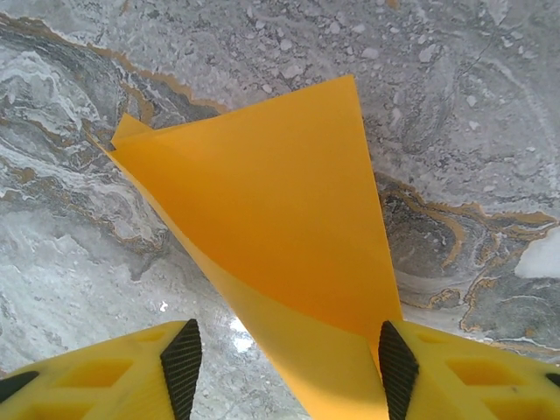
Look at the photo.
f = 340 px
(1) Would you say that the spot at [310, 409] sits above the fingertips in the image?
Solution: no
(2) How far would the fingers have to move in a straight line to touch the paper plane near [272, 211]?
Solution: 3.9cm
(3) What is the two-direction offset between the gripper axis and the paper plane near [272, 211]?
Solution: 0.5cm to the left; 2.4cm up
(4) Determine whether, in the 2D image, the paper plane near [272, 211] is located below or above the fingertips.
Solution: above
